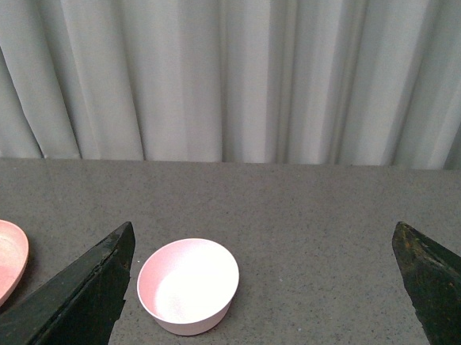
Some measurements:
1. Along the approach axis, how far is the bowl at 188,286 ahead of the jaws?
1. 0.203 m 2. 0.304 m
1
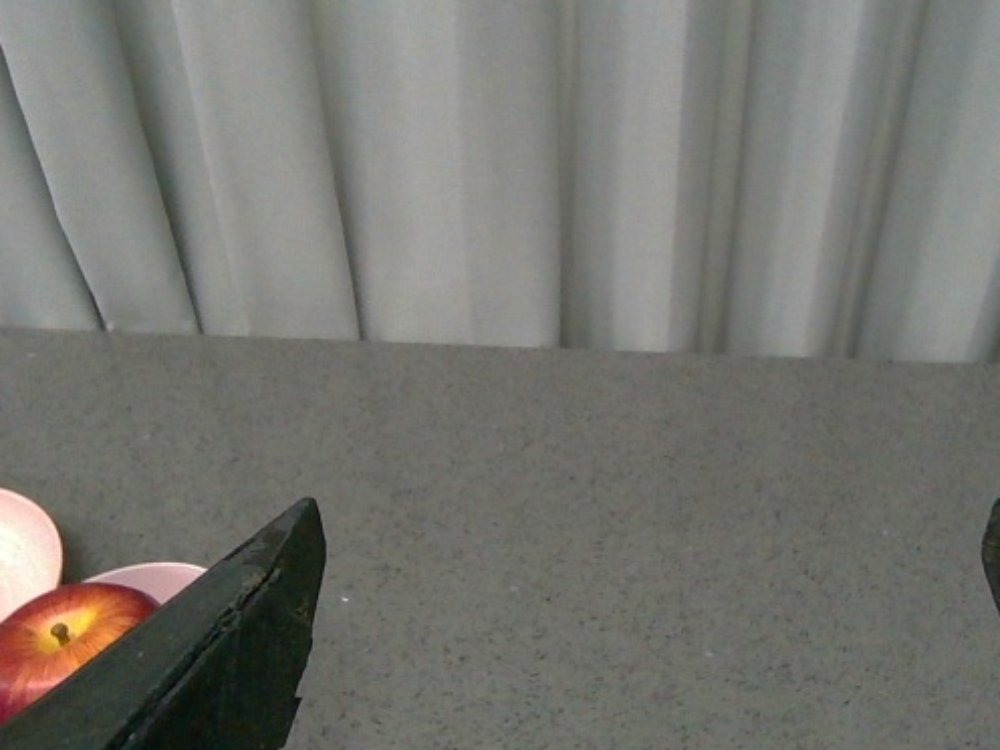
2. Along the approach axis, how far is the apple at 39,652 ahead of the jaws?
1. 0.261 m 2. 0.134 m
2
